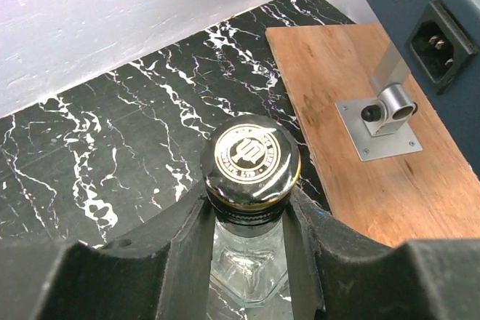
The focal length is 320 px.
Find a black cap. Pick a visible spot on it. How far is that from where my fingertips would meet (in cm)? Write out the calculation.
Where the fingertips would meet: pixel (248, 186), depth: about 14.9 cm
Black cap: pixel (249, 161), depth: about 10.1 cm
Forward = object depth - fingertip depth = 10.1 - 14.9 = -4.8 cm
Right of the fingertips: about 0.1 cm
Down from the fingertips: about -1.3 cm
Total distance = sqrt(forward^2 + right^2 + down^2) = sqrt((-4.8)^2 + 0.1^2 + (-1.3)^2) = 5.0 cm
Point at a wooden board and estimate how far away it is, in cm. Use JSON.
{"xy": [412, 196], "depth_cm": 40.1}
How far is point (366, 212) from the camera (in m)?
0.380
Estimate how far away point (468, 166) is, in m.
0.437
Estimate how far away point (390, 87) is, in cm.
39.7
